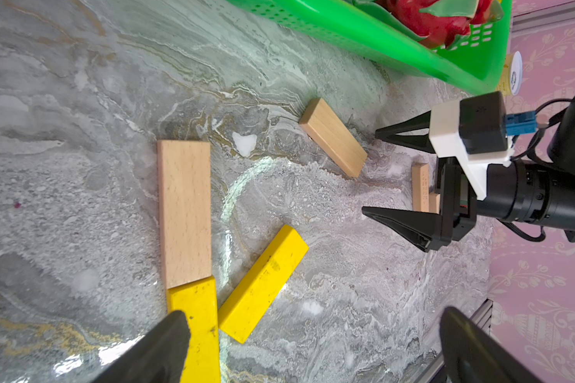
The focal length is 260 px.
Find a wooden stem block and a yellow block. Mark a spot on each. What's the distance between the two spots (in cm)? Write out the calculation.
Wooden stem block: pixel (419, 171), depth ≈ 37.8 cm
Yellow block: pixel (244, 308), depth ≈ 20.6 cm
Difference across the image ≈ 23.2 cm
Depth difference = 37.8 - 20.6 = 17.2 cm
Distance = sqrt(difference across the image^2 + depth difference^2) = sqrt(23.2^2 + 17.2^2) = 28.9 cm
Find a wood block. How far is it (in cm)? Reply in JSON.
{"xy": [321, 123], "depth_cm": 24.2}
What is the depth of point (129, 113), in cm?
15.7
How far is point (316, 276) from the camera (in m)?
0.276
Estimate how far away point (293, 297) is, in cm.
25.8
